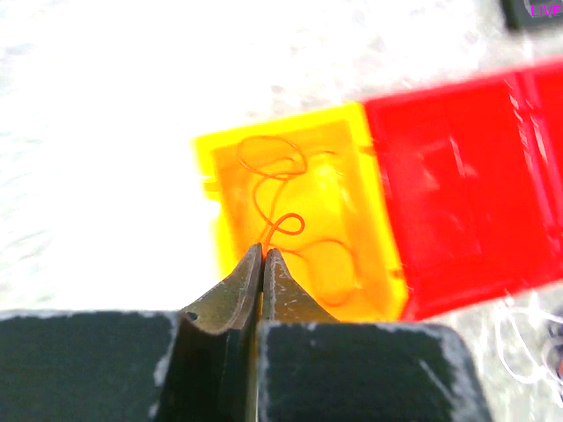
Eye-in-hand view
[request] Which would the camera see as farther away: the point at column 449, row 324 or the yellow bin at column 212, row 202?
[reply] The point at column 449, row 324.
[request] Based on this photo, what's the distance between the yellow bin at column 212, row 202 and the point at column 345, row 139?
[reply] Approximately 0.110 meters.
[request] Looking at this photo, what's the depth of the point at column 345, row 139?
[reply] Approximately 0.260 meters.
